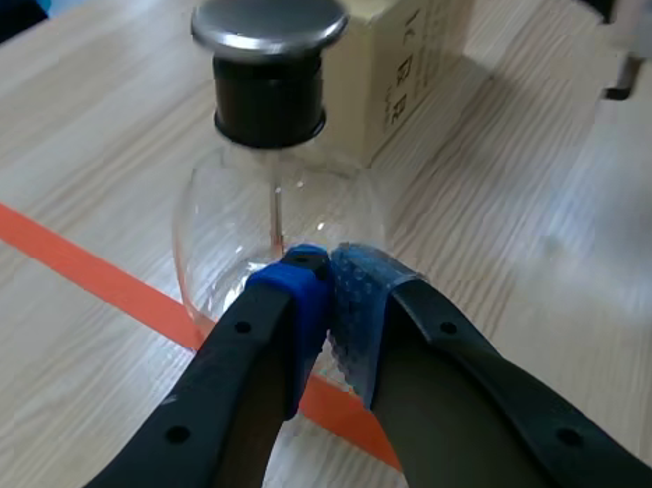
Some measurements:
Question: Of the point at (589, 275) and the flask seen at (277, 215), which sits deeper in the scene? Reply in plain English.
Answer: The point at (589, 275) is the more distant one.

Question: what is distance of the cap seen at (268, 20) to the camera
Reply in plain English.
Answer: It's 16.7 cm away.

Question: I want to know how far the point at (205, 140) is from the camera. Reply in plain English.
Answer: The depth is 37.2 cm.

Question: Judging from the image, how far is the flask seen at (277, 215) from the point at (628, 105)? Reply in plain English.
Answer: Straight line: 31.4 cm.

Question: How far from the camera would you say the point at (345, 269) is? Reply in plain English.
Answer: It's about 11.9 cm away.

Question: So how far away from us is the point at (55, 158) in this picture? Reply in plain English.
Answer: It's about 36.1 cm away.

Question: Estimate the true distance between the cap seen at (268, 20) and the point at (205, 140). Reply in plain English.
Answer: I'd say 21.5 cm.

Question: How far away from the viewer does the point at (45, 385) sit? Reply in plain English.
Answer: I'd say 25.0 cm.

